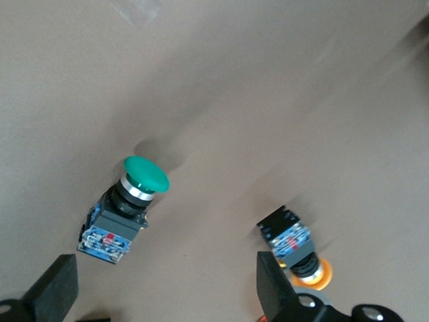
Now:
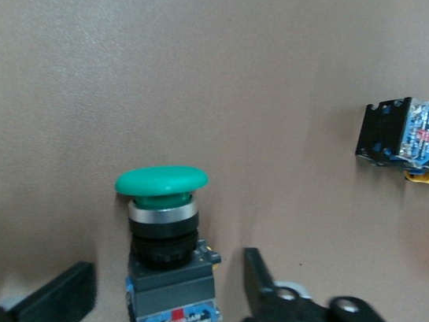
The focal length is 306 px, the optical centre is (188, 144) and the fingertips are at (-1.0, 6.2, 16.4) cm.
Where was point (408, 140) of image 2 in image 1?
[280, 238]
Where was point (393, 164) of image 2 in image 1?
[267, 243]
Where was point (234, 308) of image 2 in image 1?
[137, 251]
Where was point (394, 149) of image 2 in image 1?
[271, 238]
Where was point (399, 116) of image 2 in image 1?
[288, 224]
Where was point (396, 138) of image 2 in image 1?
[277, 233]
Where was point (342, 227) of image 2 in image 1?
[220, 253]
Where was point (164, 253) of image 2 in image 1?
[123, 206]
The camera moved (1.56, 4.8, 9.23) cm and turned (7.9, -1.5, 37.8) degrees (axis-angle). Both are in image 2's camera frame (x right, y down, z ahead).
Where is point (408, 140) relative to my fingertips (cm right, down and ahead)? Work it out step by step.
Same point in image 1: (280, 238)
Lens distortion: small
Corrected for the turn = (280, 238) rotated by (-7.9, 1.5, -37.8) degrees = (346, 200)
Parallax in x = 346 - 408 = -62 px
Pixels from centre = 346 - 188 = 158 px
Depth = (focal length · move right - pixels from centre · move ahead) / parallax = (306 · 1.56 - 158 · 9.23) / (-62) = (477.36 - 1458.34) / (-62) = -980.98 / (-62) = 15.8 cm
Right of the camera ≈ 11.5 cm
Down from the camera ≈ -0.2 cm
Offset = (right, down, depth) - fingertips = (11.5, -0.2, 15.8) - (-1.0, 6.2, 16.4) = (12.5, -6.4, -0.6) cm
Between the fingers? no
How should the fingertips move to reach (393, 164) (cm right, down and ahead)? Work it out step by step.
Same point in image 1: (267, 243)
Lens distortion: small
Corrected for the turn = (267, 243) rotated by (-7.9, 1.5, -37.8) degrees = (339, 213)
Parallax in x = 339 - 393 = -54 px
Pixels from centre = 339 - 188 = 151 px
Depth = (focal length · move right - pixels from centre · move ahead) / parallax = (306 · 1.56 - 151 · 9.23) / (-54) = (477.36 - 1393.73) / (-54) = -916.37 / (-54) = 17.0 cm
Right of the camera ≈ 11.6 cm
Down from the camera ≈ 1.1 cm
Offset = (right, down, depth) - fingertips = (11.6, 1.1, 17.0) - (-1.0, 6.2, 16.4) = (12.6, -5.1, 0.6) cm
Between the fingers? no
